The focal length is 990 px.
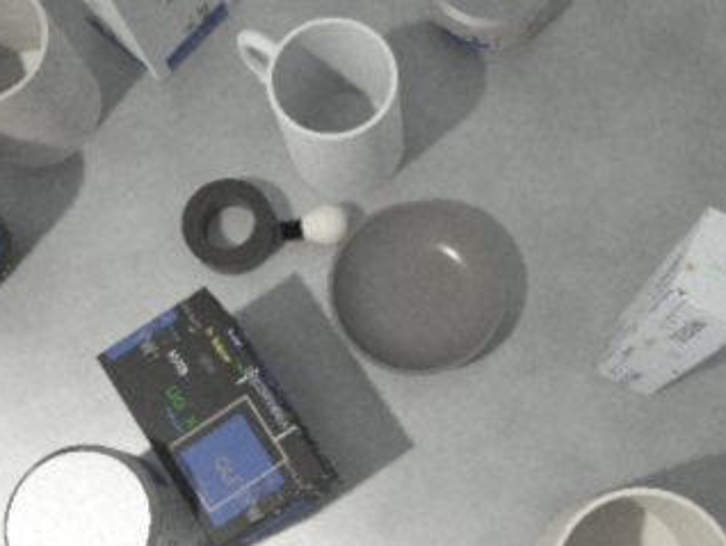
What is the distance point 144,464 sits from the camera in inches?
19.30

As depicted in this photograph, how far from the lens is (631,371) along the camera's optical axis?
0.536 meters

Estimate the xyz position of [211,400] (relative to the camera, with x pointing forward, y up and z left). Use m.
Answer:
(0.509, -0.065, 0.077)

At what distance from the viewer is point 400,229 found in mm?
597

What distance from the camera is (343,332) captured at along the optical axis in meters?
0.571

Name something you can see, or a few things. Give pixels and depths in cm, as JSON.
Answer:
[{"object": "mug", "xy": [332, 97], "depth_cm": 63.0}, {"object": "bowl", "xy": [416, 288], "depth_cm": 59.4}, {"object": "bulb", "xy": [318, 225], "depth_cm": 58.9}]

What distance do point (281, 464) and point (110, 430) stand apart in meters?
0.141

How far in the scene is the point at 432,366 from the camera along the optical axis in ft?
1.857

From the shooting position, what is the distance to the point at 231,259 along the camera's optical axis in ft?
1.941

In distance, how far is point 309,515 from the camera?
0.568 metres

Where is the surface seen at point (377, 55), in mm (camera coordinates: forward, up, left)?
(560, 120, -9)

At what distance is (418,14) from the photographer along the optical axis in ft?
2.116
